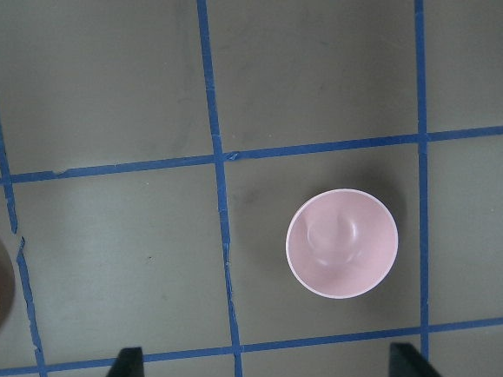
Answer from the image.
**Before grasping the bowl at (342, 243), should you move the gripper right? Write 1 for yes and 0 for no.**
1

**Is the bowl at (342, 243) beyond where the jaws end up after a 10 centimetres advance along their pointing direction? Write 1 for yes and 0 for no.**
1

